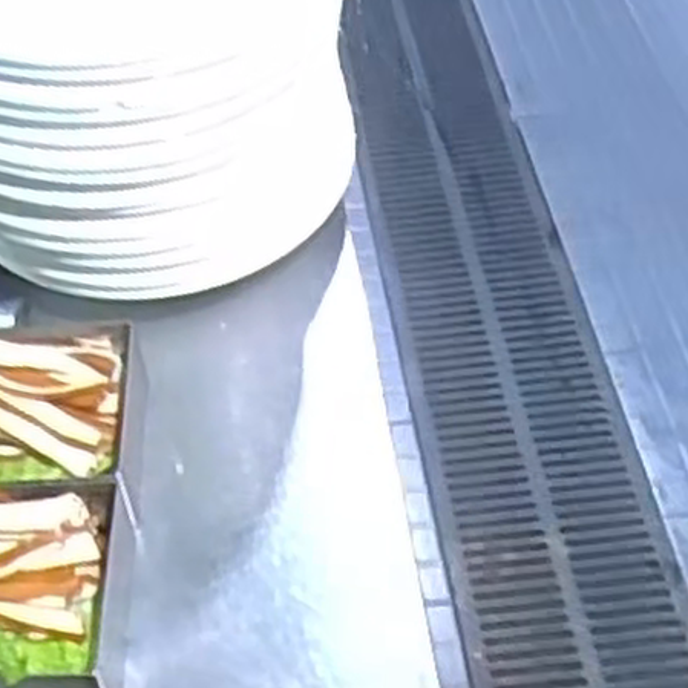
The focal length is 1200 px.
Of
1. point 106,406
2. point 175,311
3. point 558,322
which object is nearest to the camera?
point 106,406

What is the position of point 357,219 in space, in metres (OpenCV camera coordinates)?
(0.024, -0.225, 2.167)

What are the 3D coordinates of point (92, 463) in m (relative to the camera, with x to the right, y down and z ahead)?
(-0.158, 0.075, 0.744)

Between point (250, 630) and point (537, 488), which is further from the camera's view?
point (537, 488)

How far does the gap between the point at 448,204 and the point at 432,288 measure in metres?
0.21

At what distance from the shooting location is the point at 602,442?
179.1 centimetres

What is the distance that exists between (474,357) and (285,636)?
1232mm

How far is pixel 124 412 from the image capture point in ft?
2.55

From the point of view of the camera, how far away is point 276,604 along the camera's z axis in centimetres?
69.7

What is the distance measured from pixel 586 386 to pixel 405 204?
1.556 feet

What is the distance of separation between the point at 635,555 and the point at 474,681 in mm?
298

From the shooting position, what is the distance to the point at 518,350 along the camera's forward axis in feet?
6.25

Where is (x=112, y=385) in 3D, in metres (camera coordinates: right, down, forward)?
(-0.150, 0.027, 0.767)

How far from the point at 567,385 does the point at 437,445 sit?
24.0cm

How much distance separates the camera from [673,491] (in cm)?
174.4

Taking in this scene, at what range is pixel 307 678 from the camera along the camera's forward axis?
671 millimetres

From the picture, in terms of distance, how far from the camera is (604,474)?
1.75m

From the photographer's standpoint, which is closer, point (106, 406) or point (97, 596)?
point (97, 596)

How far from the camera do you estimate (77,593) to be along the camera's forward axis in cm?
67.5

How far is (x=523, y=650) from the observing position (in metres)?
1.56

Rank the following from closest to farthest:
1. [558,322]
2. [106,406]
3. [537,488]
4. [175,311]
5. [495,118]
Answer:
[106,406]
[175,311]
[537,488]
[558,322]
[495,118]

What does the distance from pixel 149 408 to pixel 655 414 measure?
119.0 cm
